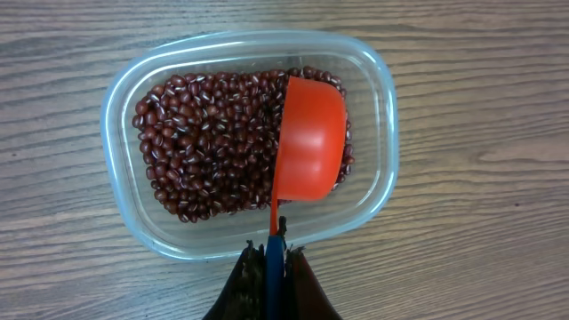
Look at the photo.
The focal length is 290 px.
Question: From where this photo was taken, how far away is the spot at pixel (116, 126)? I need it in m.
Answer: 0.137

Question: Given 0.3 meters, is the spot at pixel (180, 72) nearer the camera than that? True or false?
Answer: True.

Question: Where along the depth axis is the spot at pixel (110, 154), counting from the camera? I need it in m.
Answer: 0.137

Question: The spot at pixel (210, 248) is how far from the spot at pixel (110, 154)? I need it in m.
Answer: 0.071

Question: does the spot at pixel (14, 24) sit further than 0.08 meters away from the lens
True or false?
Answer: True.

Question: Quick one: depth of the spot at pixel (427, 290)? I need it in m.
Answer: 0.293

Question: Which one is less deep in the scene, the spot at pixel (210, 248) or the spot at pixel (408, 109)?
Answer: spot at pixel (210, 248)

